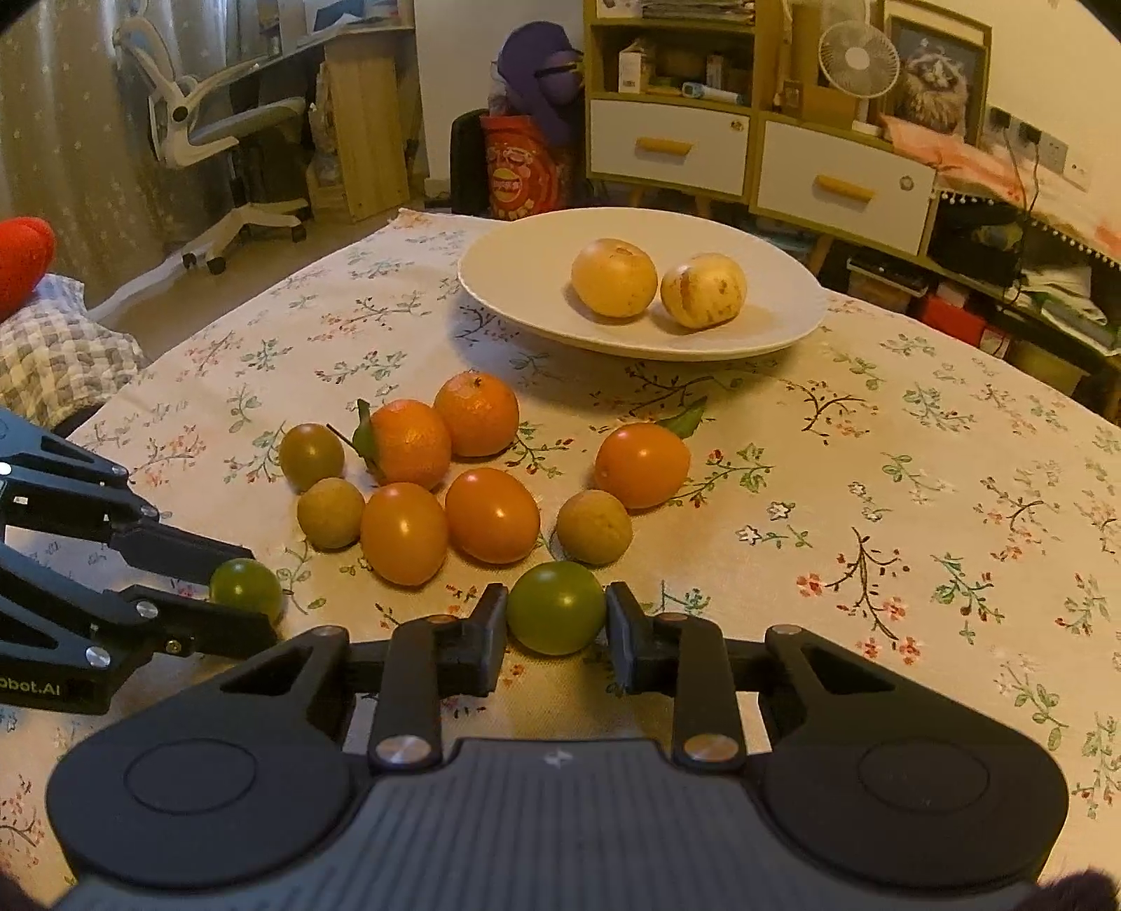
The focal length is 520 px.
distance from the smooth orange fruit near (492, 514) to the green leaf near (683, 419) is roughly 11 cm
The breadth of the smooth orange fruit near (492, 514) is about 3 cm.
In this photo, of the smooth orange fruit near (492, 514) and the green leaf near (683, 419), the more distant one is the green leaf.
